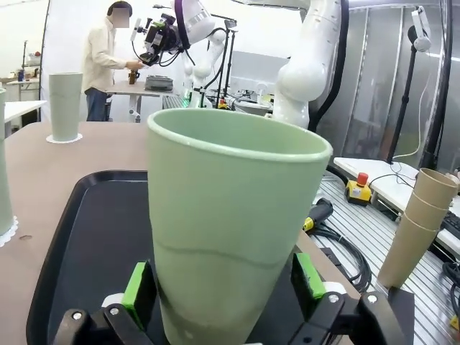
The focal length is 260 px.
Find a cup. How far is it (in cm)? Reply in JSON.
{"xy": [235, 176], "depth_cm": 8.2}
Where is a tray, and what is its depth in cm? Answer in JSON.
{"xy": [104, 223], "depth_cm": 28.2}
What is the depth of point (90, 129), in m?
0.66
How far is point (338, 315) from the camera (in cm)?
8.8
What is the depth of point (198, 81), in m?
1.98
